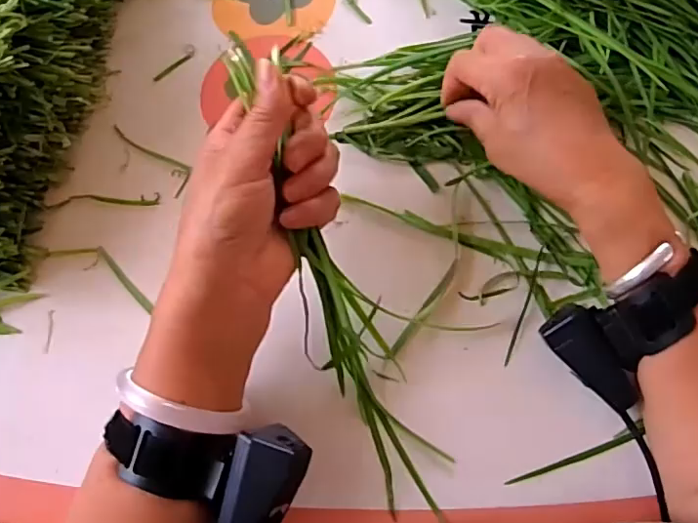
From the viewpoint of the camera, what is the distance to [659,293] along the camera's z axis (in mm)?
291

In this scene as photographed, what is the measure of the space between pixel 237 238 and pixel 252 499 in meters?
0.13

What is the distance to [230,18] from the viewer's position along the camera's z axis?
429 millimetres

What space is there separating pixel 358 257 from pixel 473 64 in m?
0.14

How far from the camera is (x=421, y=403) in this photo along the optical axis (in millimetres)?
346

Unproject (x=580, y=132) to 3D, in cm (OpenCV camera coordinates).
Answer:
(12.6, -7.1, 30.3)

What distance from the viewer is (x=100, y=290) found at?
0.36m

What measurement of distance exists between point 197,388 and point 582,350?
216mm

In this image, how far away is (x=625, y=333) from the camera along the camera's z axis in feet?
1.03

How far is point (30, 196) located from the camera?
0.36 meters

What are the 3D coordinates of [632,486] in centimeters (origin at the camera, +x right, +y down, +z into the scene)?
(18.1, 13.9, 32.7)

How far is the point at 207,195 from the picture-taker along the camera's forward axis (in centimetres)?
28.2

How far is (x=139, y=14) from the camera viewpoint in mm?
430

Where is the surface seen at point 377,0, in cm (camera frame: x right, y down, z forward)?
(2.4, -20.5, 43.8)

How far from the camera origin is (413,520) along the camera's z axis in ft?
1.06
